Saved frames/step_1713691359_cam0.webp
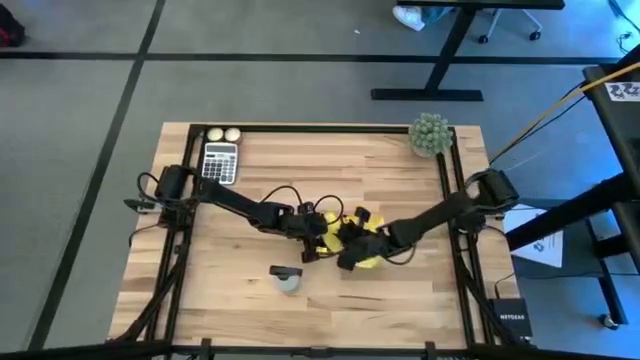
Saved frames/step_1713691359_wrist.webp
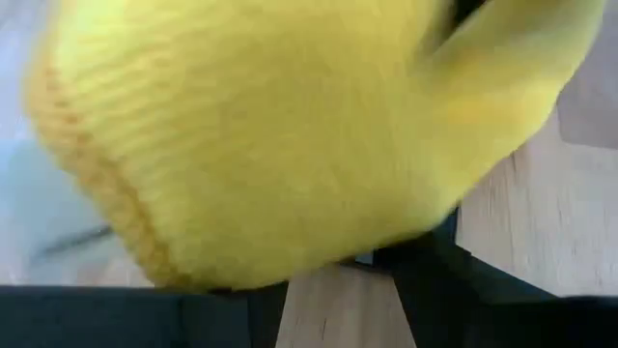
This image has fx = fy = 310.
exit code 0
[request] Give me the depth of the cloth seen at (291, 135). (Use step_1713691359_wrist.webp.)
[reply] 6.8 cm
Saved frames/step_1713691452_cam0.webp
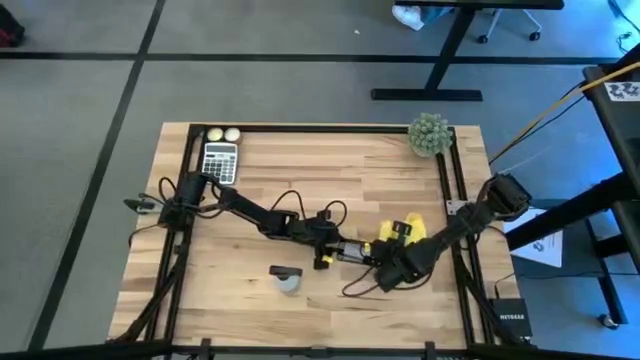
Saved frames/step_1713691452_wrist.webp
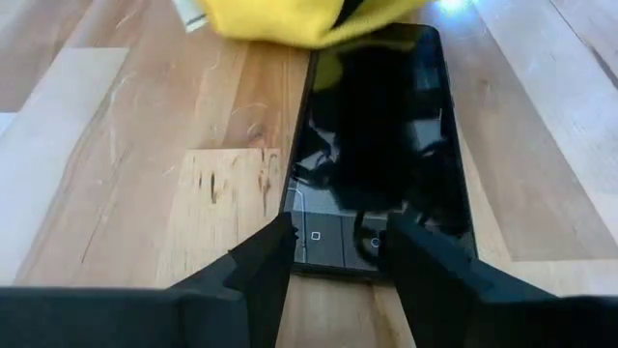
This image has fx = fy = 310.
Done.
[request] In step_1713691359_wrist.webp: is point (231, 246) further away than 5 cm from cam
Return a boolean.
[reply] True
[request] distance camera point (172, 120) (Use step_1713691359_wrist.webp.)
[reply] 6.5 cm
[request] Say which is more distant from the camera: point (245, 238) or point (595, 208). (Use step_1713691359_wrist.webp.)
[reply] Point (595, 208)
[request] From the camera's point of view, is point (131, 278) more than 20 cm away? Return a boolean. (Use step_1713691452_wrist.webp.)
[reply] False
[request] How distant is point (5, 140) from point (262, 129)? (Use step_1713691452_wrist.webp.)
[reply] 13.2 cm
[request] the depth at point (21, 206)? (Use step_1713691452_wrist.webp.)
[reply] 14.2 cm
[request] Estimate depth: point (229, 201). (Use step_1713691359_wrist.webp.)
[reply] 6.9 cm
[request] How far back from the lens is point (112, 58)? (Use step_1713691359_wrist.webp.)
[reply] 6.1 cm
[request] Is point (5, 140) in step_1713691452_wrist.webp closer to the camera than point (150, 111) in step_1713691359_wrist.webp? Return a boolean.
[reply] False
